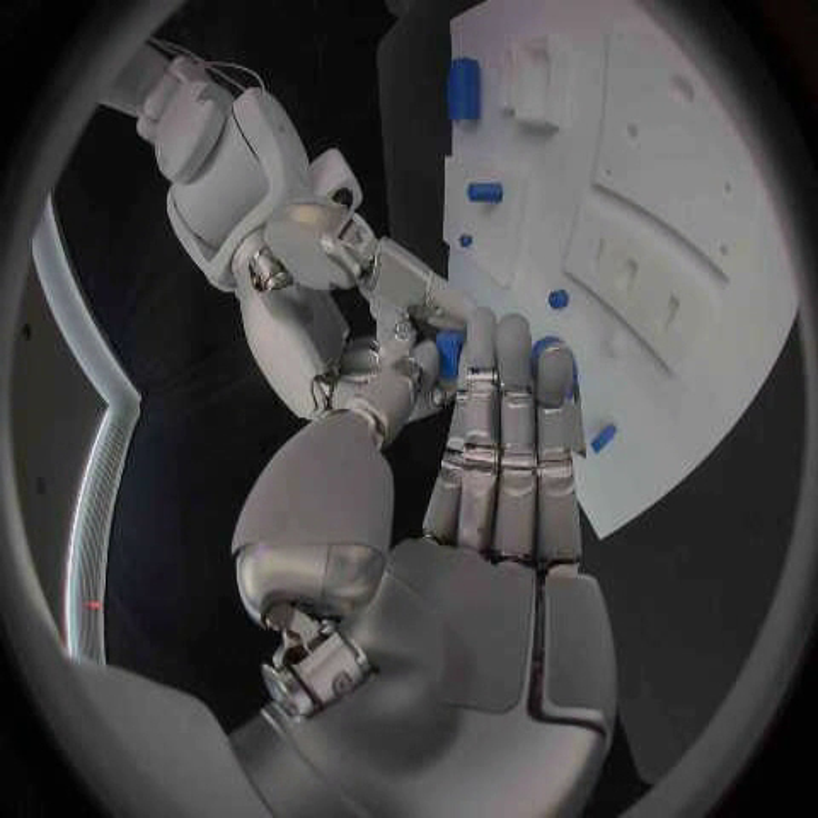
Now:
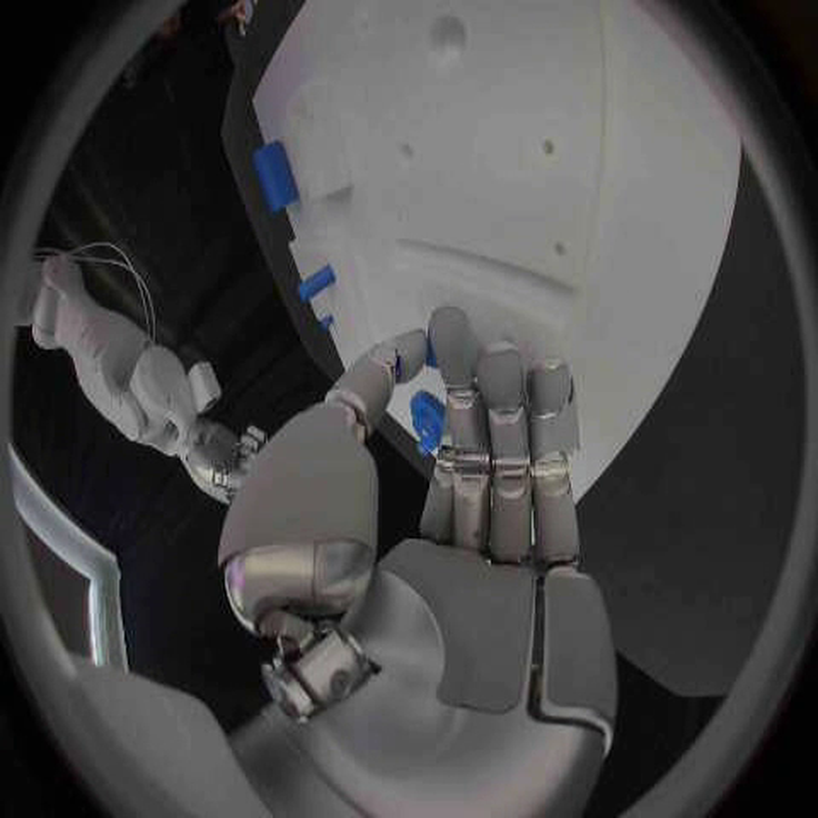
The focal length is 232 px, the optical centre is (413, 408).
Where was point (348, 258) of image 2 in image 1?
[528, 185]
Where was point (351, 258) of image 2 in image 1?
[531, 187]
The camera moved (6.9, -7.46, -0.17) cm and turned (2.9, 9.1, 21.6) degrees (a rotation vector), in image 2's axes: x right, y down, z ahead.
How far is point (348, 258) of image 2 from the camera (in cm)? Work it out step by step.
Same point in image 1: (528, 185)
Lens distortion: too large to triangulate
Depth by eye: about 17.9 cm
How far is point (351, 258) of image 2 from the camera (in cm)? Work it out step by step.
Same point in image 1: (531, 187)
Lens distortion: too large to triangulate
Depth by eye: about 18.1 cm
